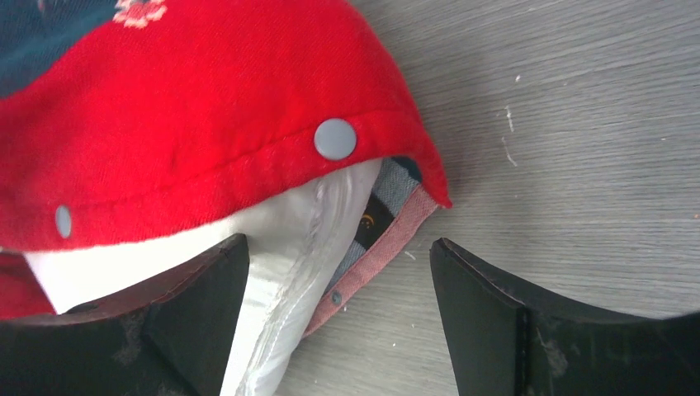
The sideways correction needed to align the end effector with the pillowcase @ (206, 108) is 0.043 m left.
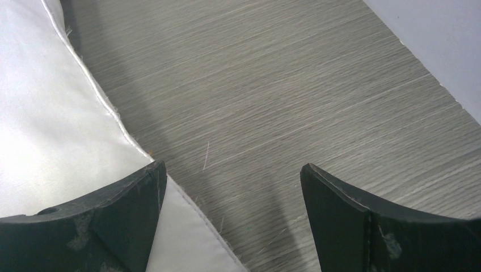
The sideways correction needed to align the end effector with the pillow @ (51, 130) is 0.156 m left.
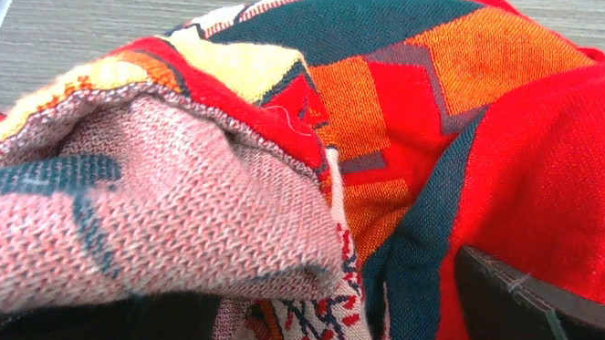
The sideways correction needed to align the end effector with the pillowcase @ (526, 151) is 0.058 m right.
